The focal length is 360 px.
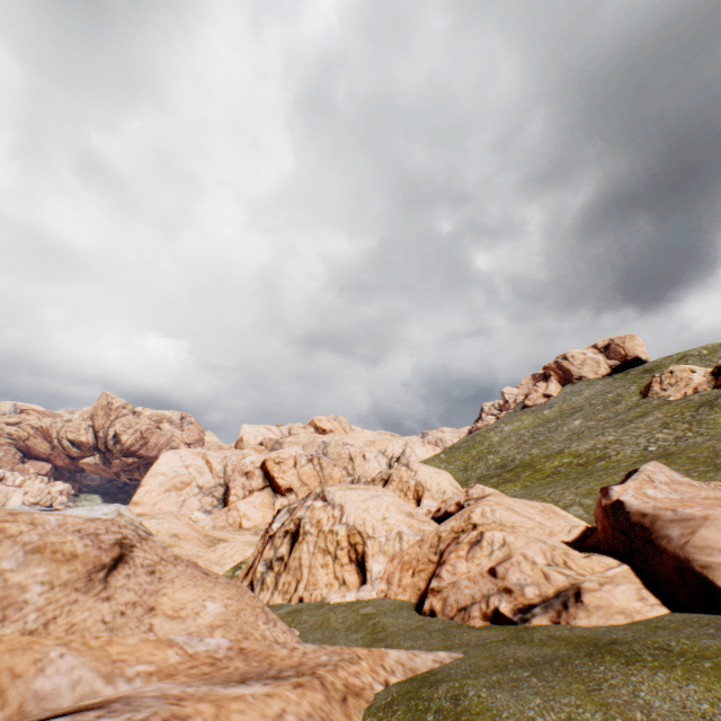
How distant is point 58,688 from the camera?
4.11 metres

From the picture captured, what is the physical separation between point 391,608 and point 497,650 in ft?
25.6

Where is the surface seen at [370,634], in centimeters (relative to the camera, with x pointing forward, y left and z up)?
(1137, -30, -865)

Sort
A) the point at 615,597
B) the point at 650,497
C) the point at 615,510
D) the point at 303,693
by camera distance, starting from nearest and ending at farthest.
the point at 303,693
the point at 615,597
the point at 615,510
the point at 650,497

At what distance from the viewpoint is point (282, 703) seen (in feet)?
14.3

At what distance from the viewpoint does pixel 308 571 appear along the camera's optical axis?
19.1 meters

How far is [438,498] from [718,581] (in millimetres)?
26004

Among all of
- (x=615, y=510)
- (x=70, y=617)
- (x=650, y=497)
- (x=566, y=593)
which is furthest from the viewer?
(x=650, y=497)

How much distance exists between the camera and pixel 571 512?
2388 cm

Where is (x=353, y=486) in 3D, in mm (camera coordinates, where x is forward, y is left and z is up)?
(24281, 493, -8460)

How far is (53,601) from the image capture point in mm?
7906

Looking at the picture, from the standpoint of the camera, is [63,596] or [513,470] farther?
[513,470]

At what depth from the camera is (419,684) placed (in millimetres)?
5715

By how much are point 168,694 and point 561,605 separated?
8831 mm

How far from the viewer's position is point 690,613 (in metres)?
7.02

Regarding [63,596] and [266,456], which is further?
[266,456]

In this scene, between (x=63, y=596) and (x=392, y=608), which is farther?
(x=392, y=608)

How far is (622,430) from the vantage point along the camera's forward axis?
5369 cm

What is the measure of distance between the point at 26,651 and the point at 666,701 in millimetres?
7396

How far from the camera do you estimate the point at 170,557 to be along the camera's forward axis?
36.4 ft

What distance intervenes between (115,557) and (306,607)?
10.0 metres

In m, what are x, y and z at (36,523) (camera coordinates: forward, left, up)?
(9.05, 8.14, -4.09)

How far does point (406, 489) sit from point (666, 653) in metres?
30.0
